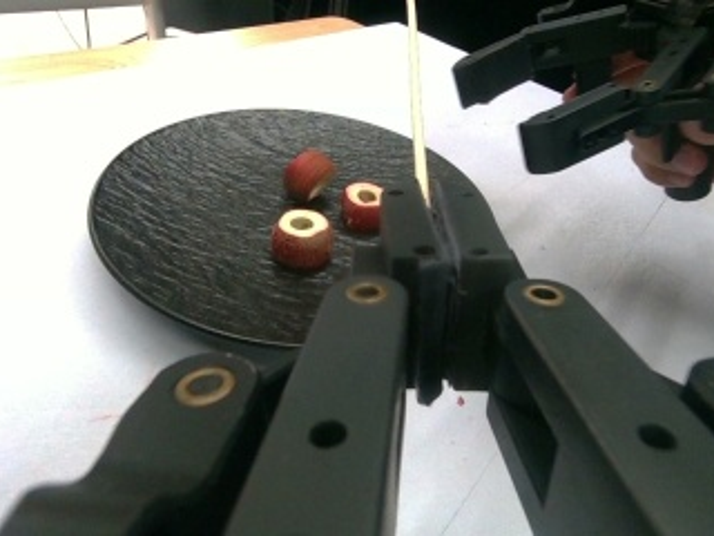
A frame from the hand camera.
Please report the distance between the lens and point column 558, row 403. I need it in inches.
The camera is 2.3in from point column 558, row 403.

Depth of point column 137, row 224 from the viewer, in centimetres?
It's 23.5cm away.

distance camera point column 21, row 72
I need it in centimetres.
Depth: 39.6cm.

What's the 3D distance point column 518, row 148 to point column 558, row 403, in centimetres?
Just about 38.2cm.

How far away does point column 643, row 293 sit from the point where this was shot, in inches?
The depth is 11.0in.

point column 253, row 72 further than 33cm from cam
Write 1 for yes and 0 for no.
1

